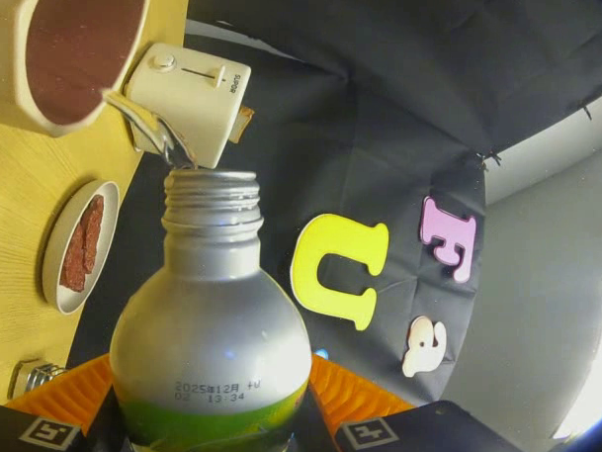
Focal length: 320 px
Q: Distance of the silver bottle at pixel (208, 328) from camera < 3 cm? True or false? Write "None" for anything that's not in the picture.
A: false
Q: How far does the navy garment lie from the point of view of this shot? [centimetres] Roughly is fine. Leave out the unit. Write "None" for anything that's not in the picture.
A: None
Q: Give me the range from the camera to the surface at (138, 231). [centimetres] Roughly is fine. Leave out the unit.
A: 62
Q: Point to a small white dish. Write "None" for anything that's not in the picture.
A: (78, 247)
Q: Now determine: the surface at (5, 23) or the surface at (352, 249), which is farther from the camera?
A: surface at (352, 249)
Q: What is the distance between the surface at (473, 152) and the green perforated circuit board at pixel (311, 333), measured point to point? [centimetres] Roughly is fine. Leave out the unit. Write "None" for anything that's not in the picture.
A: None
